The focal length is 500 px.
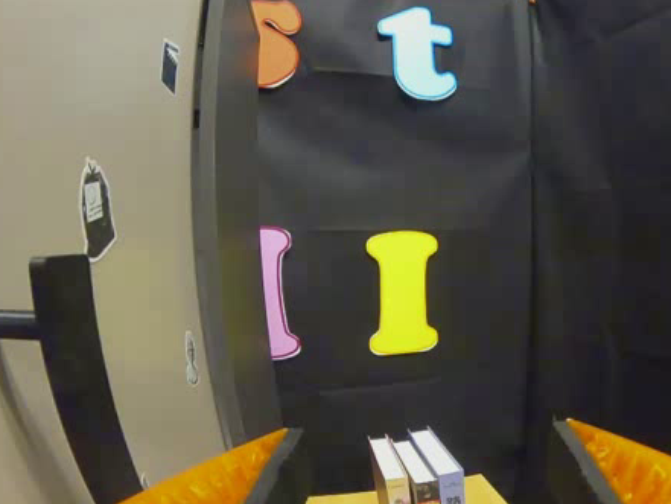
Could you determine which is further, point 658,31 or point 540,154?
point 540,154

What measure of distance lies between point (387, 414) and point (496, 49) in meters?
1.097

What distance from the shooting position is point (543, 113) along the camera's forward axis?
1.113m

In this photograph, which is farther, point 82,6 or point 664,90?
point 664,90

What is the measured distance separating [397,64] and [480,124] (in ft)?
0.869

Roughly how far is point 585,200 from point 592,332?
0.337m

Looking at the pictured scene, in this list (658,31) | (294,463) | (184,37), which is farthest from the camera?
(658,31)

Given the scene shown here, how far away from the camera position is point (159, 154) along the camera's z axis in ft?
1.146

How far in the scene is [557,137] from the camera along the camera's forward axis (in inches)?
41.65

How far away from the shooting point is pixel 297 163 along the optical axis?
105.4 cm

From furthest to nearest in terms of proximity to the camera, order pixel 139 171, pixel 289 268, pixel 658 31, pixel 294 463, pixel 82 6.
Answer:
pixel 289 268 → pixel 658 31 → pixel 139 171 → pixel 82 6 → pixel 294 463

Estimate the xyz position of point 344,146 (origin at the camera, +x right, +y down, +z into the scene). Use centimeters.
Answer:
(1.7, -26.6, 107.5)

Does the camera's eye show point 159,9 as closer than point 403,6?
Yes

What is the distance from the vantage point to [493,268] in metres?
1.154

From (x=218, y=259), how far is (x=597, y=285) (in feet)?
2.732

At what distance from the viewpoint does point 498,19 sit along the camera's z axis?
1.133 metres

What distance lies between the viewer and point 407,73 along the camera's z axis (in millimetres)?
1081

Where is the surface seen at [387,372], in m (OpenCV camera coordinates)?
(0.115, 0.324, 1.121)

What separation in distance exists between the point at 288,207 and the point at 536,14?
90.4cm

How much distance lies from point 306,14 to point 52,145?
3.364ft

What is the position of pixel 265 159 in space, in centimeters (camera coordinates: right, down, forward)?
(-15.6, -22.5, 103.8)

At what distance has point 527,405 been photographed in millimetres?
1194

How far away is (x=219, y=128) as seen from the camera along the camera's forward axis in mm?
452
